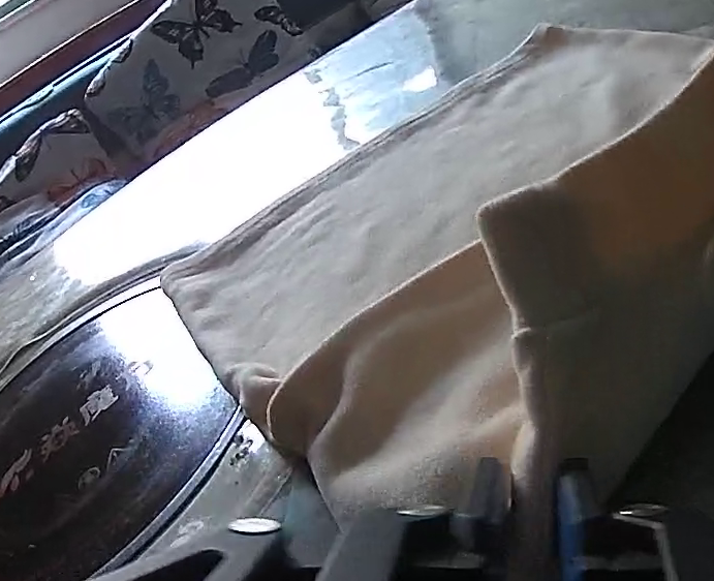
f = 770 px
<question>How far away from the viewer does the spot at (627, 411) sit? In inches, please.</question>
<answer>6.4 inches</answer>
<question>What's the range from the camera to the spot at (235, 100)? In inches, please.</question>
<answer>81.1 inches</answer>
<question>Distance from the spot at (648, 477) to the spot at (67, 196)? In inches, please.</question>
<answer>76.4 inches</answer>
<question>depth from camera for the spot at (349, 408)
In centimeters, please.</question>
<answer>21.5 centimeters</answer>
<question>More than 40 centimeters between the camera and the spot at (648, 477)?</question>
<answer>nope</answer>
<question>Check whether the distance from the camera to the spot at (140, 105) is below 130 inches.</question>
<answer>yep</answer>
